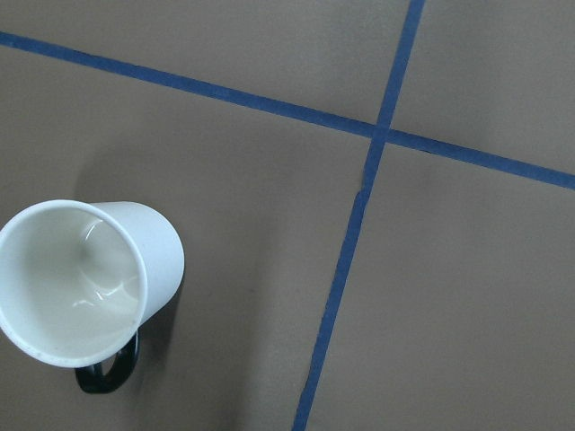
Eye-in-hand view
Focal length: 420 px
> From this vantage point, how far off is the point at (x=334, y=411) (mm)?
about 318 mm
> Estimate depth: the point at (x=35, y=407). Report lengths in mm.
about 334 mm
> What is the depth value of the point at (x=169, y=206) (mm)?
about 315 mm
